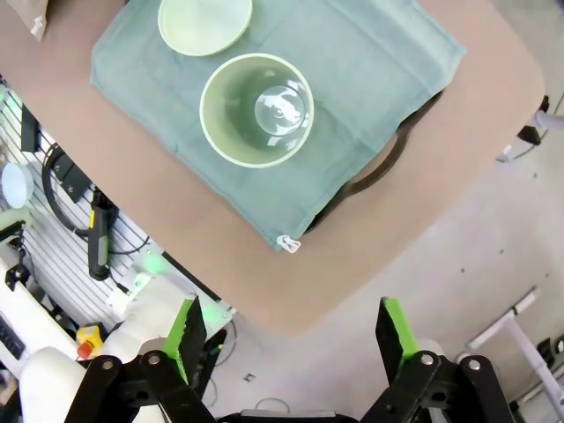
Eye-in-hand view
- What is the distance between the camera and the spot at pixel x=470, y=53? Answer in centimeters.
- 32.8 cm
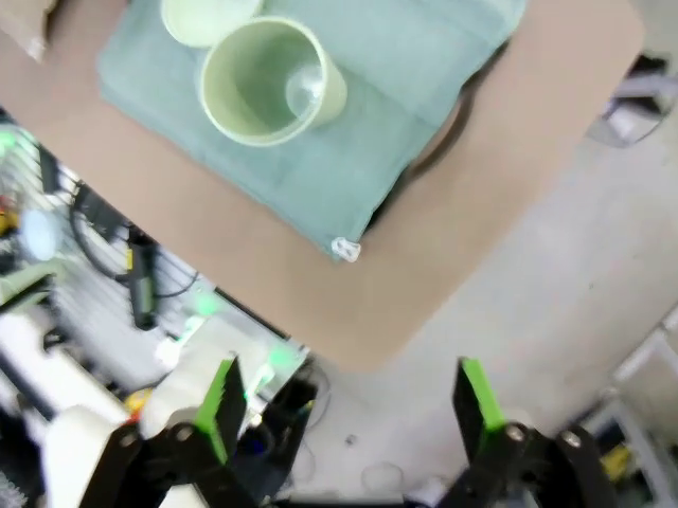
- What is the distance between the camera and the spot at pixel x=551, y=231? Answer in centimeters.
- 122.2 cm
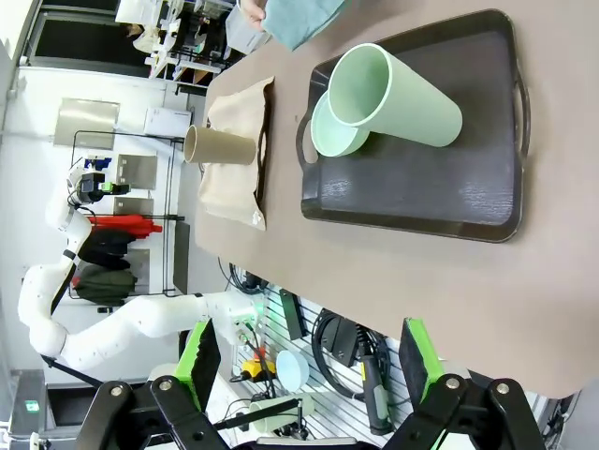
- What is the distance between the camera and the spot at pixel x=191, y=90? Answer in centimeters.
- 347.4 cm
